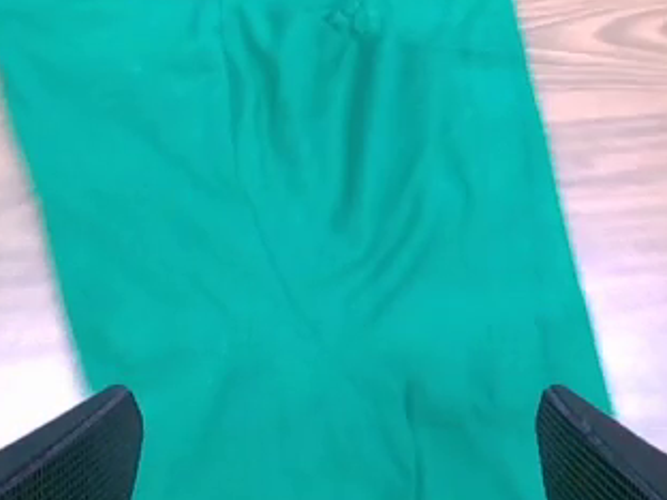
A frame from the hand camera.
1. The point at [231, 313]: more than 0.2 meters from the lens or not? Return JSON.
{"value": true}
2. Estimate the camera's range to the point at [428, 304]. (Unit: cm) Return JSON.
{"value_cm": 37.9}
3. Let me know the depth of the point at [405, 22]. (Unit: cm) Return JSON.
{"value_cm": 40.8}
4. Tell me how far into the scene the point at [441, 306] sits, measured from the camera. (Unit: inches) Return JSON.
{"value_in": 15.0}
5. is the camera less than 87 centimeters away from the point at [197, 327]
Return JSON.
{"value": true}
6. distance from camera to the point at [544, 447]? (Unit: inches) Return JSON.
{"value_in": 5.8}
